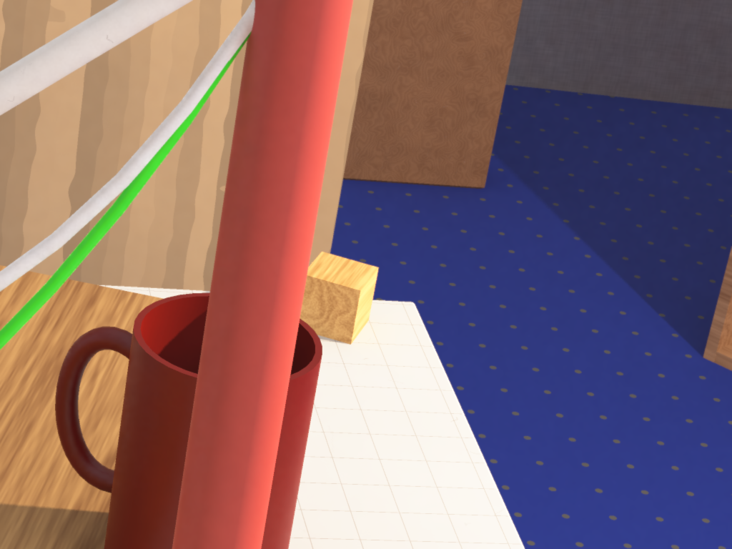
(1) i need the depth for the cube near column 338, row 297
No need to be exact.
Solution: 118 cm
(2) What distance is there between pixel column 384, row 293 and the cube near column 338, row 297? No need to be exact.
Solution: 158 cm
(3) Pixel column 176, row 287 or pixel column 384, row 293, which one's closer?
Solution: pixel column 176, row 287
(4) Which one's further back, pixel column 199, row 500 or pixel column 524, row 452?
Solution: pixel column 524, row 452
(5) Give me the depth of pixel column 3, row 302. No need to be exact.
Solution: 117 cm
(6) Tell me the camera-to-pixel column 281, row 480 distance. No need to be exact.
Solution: 93 cm
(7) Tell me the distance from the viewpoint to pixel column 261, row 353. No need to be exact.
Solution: 61 cm
